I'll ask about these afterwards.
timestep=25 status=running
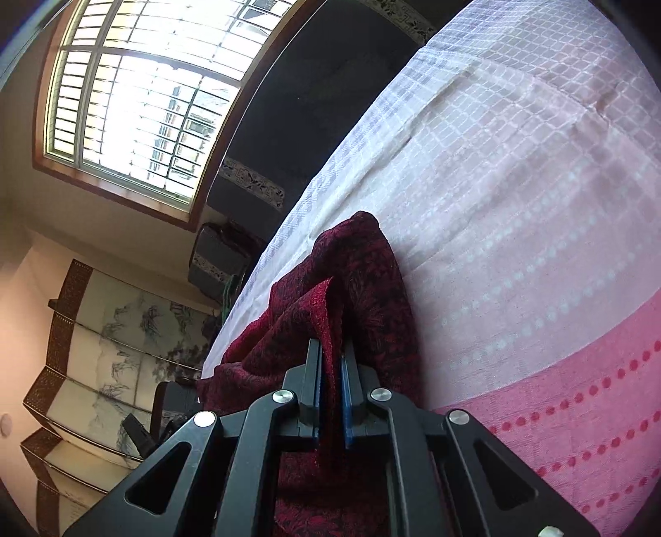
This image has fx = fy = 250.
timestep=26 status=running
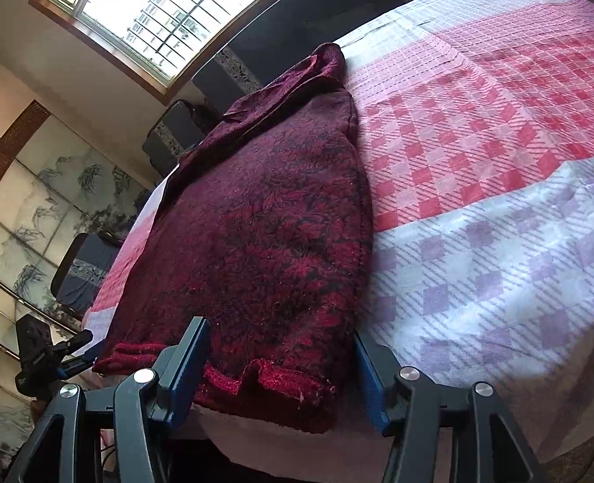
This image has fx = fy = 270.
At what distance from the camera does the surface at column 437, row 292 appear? 10.4 cm
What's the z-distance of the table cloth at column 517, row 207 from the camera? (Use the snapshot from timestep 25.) 8.2 cm
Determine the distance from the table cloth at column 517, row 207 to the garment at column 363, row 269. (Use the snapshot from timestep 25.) 7.8 cm
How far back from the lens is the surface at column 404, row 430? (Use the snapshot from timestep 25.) 6.1 cm
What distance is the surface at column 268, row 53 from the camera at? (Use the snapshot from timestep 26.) 115.5 cm
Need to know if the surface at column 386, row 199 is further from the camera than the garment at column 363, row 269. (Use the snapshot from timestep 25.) yes
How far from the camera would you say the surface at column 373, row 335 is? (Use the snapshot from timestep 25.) 10.8 cm
